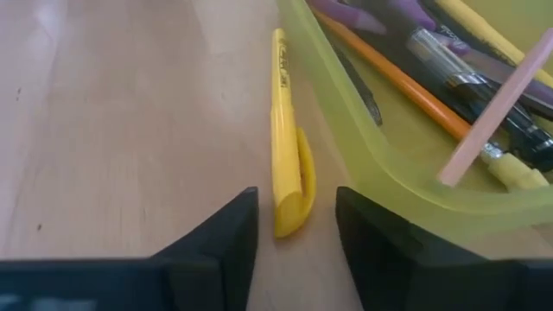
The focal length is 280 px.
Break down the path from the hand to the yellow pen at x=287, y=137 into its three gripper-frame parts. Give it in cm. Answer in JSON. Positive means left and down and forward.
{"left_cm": 0.6, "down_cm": -2.2, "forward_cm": 1.3}
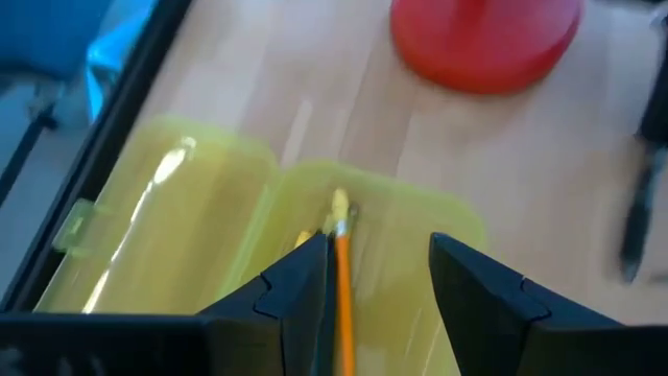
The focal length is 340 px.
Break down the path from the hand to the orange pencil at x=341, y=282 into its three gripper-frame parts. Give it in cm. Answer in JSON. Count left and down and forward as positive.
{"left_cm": 0.7, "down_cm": 8.6, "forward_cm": 10.5}
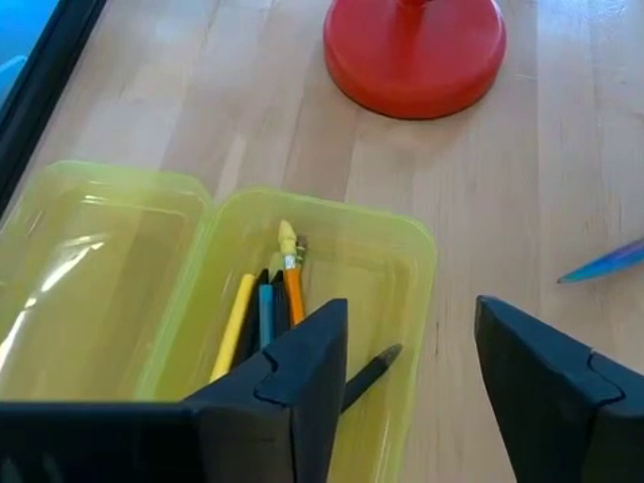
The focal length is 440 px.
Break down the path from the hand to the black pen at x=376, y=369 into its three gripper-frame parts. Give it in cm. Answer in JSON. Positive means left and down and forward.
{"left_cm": 0.8, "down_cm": 10.7, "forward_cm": 12.8}
